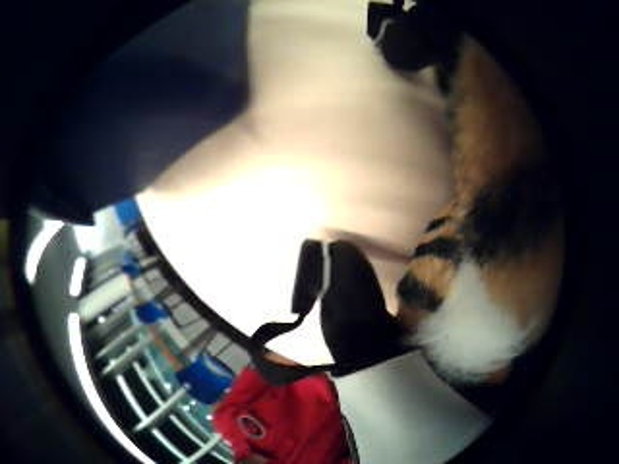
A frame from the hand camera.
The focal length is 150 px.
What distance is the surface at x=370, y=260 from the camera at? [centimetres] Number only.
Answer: 6.2
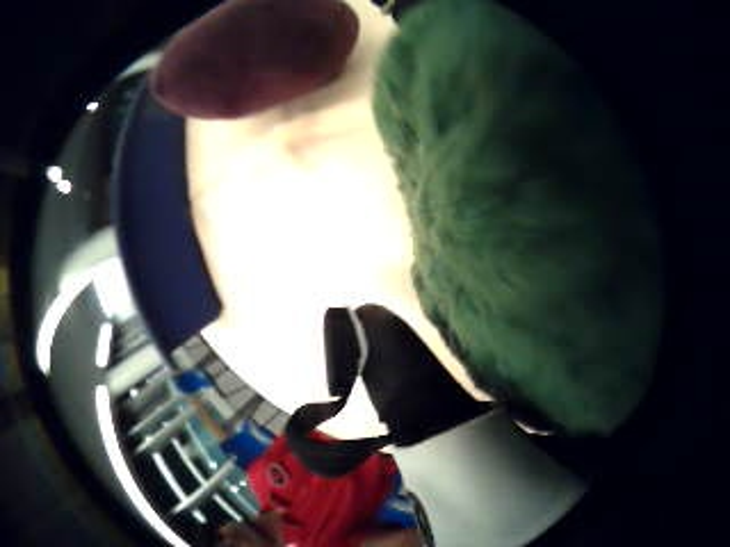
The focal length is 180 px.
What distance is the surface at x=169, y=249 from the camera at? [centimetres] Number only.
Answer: 14.5
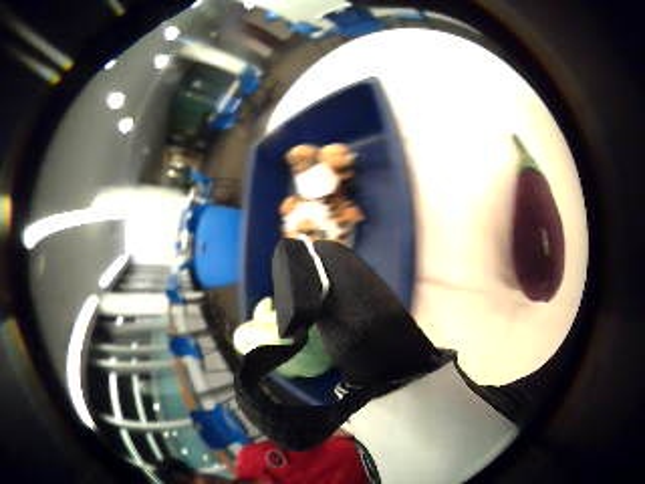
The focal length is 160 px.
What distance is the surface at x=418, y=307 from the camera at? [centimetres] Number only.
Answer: 14.1
